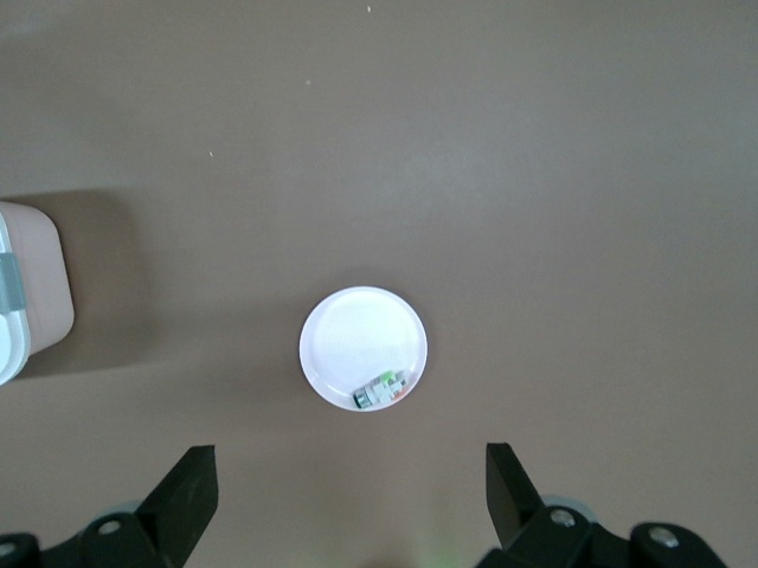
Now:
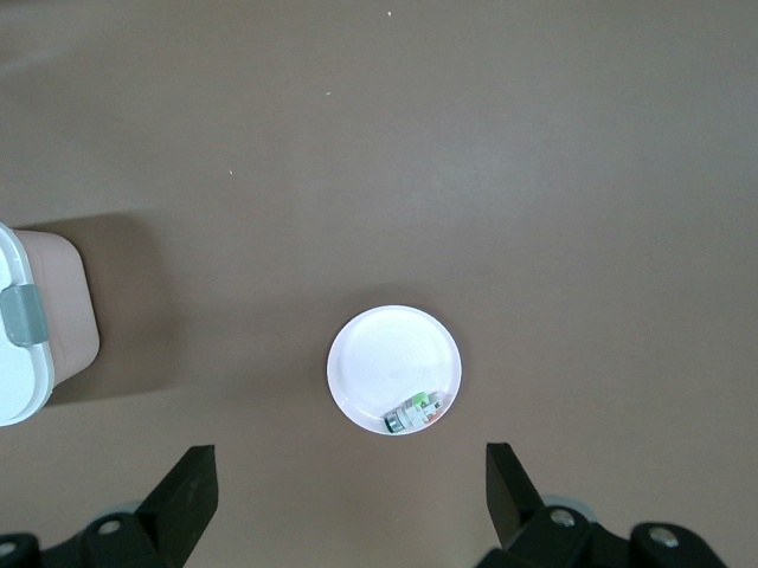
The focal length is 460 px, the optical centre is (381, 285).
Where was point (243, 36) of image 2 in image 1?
[227, 22]
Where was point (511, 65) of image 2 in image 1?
[481, 64]
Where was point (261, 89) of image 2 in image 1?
[243, 74]
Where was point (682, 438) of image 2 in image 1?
[628, 417]
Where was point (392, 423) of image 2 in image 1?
[360, 399]
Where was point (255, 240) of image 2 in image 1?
[233, 221]
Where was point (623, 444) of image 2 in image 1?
[575, 422]
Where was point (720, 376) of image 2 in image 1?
[663, 361]
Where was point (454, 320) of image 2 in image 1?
[421, 302]
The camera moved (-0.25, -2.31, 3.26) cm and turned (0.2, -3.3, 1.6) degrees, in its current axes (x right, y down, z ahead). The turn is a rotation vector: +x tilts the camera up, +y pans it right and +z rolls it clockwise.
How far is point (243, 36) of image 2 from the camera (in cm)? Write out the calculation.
In image 1: (227, 22)
Lens distortion: small
With the camera's turn undone = (227, 22) rotated by (-0.2, 3.3, -1.6) degrees = (249, 33)
Disparity in x = 249 - 243 = 6 px, too small to triangulate
Depth by eye ≈ 59.3 cm
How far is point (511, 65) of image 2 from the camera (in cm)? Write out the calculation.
In image 1: (481, 64)
Lens distortion: small
With the camera's turn undone = (481, 64) rotated by (-0.2, 3.3, -1.6) degrees = (503, 60)
Disparity in x = 503 - 511 = -8 px, too small to triangulate
Depth by eye ≈ 59.1 cm
